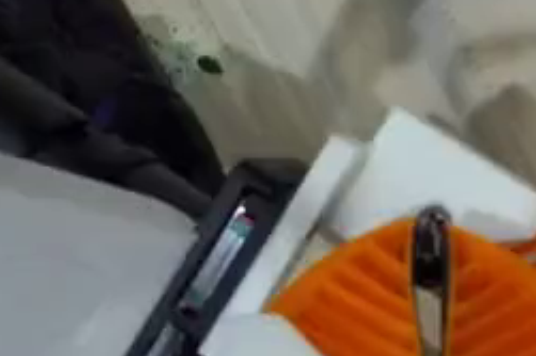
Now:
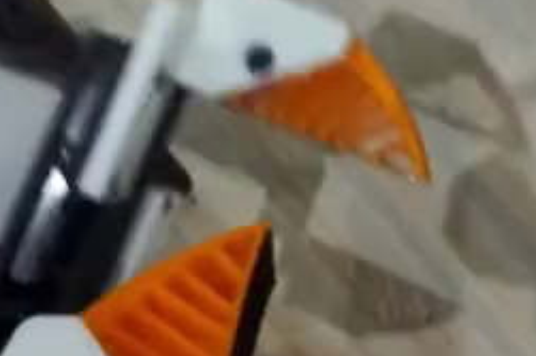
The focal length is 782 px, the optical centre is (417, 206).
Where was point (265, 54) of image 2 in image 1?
[444, 214]
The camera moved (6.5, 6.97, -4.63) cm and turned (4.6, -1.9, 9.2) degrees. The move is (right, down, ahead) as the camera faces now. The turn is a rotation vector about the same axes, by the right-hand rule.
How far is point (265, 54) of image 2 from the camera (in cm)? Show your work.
Same point in image 1: (444, 214)
Lens distortion: small
Corrected for the turn = (444, 214) rotated by (-4.6, 1.9, -9.2) degrees = (476, 270)
Parallax in y = 270 - 54 = 216 px
Pixels from centre = 270 - 206 = 64 px
Depth = (focal length * move down - pixels from centre * move ahead) / parallax = (782 * 6.97 - 64 * (-4.63)) / 216 = (5450.54 - (-296.32)) / 216 = 5746.86 / 216 = 26.6 cm
